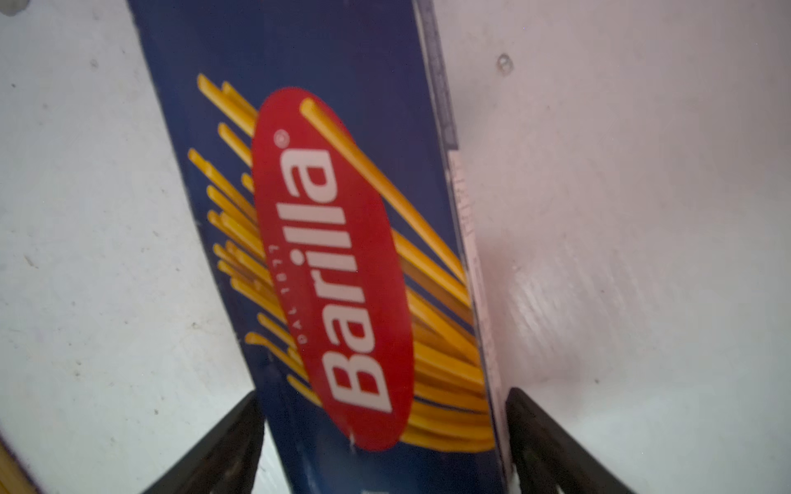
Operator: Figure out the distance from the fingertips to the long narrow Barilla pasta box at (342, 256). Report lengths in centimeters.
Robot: 5.8 cm
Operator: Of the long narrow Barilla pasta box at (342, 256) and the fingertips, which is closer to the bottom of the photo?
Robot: the fingertips
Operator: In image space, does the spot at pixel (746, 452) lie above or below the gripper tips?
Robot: below
